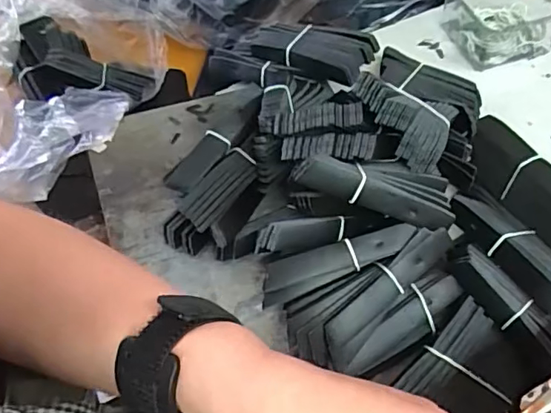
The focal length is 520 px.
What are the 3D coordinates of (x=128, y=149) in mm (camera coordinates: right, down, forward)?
(-146, -57, 529)

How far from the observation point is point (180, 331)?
22.3cm

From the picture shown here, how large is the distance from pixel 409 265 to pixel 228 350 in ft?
0.60

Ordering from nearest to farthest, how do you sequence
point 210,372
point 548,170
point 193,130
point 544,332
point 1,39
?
1. point 210,372
2. point 544,332
3. point 548,170
4. point 193,130
5. point 1,39

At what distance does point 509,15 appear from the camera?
57.2 cm

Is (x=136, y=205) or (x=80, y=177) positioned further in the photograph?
(x=80, y=177)

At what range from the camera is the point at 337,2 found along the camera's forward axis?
655 millimetres

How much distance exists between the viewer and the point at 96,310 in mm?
251

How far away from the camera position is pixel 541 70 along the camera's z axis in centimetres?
54.6

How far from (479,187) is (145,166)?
12.35 inches

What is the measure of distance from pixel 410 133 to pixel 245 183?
14.8 centimetres

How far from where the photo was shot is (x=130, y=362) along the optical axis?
0.735ft

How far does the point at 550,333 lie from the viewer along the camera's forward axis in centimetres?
33.7

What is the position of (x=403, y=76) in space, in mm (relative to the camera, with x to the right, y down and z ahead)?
(135, -136, 538)

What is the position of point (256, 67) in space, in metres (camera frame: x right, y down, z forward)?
(-0.019, -0.145, 0.544)

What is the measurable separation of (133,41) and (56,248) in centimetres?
48.4

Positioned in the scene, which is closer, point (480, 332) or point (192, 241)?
point (480, 332)

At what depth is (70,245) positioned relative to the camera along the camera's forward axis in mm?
286

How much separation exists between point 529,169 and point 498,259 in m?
0.08

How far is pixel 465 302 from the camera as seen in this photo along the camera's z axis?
14.01 inches

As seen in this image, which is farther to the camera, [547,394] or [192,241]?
[192,241]

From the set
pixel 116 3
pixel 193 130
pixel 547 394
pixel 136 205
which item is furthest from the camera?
pixel 116 3
